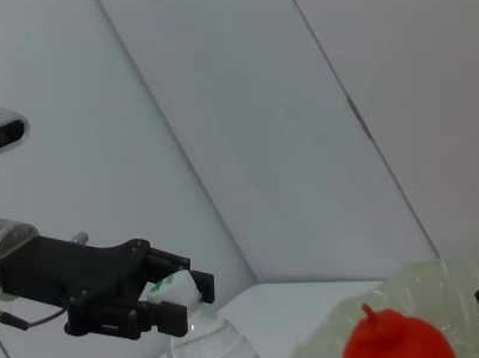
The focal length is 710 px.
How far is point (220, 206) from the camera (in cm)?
105.0
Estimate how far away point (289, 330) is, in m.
0.83
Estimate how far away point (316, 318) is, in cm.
82.1
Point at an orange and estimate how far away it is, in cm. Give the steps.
Position in the image: (397, 349)
Opposite edges: (349, 337), (444, 337)
Span in pixels = 444 - 349 = 95 px
Actual span ≈ 6.9 cm
Distance from the camera = focal length * actual span / span in pixels = 710 * 6.9 / 95 = 51.6 cm
